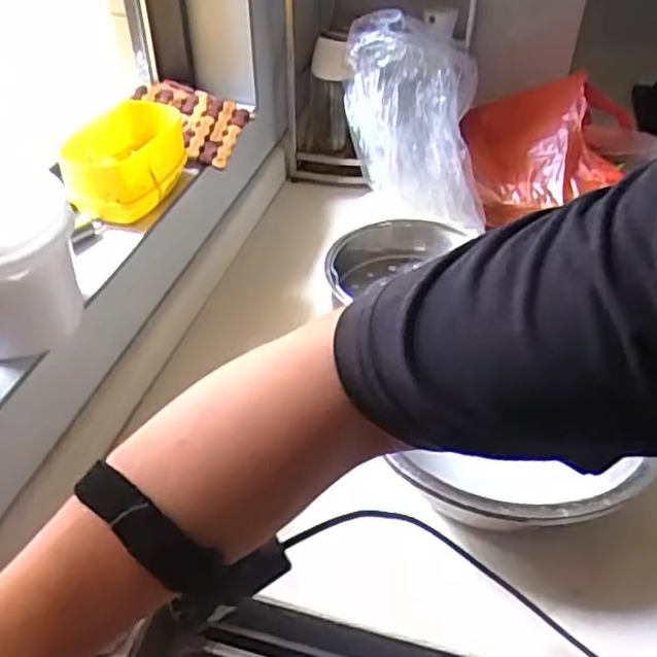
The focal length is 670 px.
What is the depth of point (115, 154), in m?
0.673
